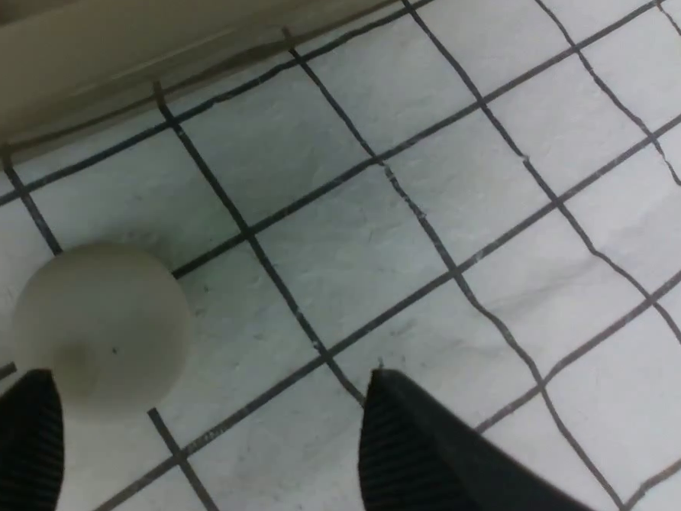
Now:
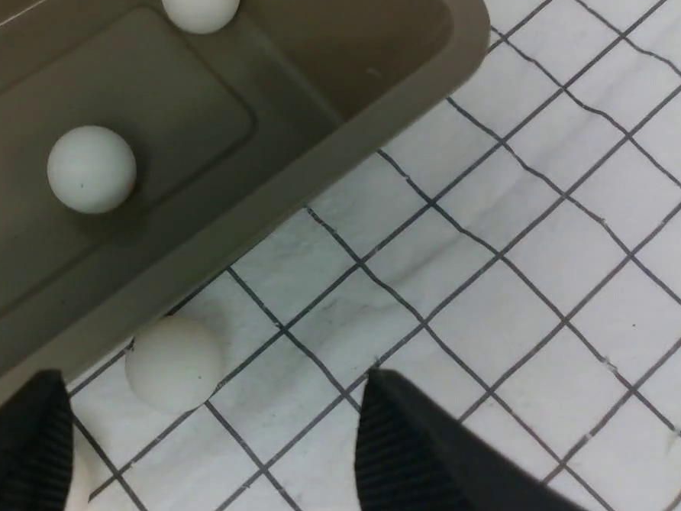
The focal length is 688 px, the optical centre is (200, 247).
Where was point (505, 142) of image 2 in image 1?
[655, 139]
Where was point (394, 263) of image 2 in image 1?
[503, 283]
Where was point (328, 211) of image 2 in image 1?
[414, 182]
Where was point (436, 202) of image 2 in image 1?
[563, 202]
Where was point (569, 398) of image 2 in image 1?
out of view
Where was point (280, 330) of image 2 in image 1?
[320, 355]
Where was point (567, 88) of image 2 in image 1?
out of view
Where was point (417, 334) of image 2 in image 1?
[530, 401]
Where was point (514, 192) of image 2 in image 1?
[663, 212]
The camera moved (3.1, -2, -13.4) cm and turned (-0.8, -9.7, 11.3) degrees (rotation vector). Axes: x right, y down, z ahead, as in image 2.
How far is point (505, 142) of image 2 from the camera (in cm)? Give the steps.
In image 1: (655, 139)
Lens distortion: small
Without the rotation = (655, 139) rotated by (0.8, 9.7, -11.3) degrees = (809, 1)
Disparity in x = 809 - 505 = 304 px
Pixels from centre = 809 - 200 = 609 px
Depth = (focal length × move right - pixels from centre × move ahead) / disparity = (688 × 3.1 - 609 × (-13.4)) / 304 = (2132.8 - (-8160.6)) / 304 = 10293.4 / 304 = 33.9 cm
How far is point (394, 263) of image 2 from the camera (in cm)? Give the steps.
In image 1: (503, 283)
Lens distortion: small
Without the rotation = (503, 283) rotated by (0.8, 9.7, -11.3) degrees = (654, 198)
Disparity in x = 654 - 394 = 260 px
Pixels from centre = 654 - 200 = 454 px
Depth = (focal length × move right - pixels from centre × move ahead) / disparity = (688 × 3.1 - 454 × (-13.4)) / 260 = (2132.8 - (-6083.6)) / 260 = 8216.4 / 260 = 31.6 cm
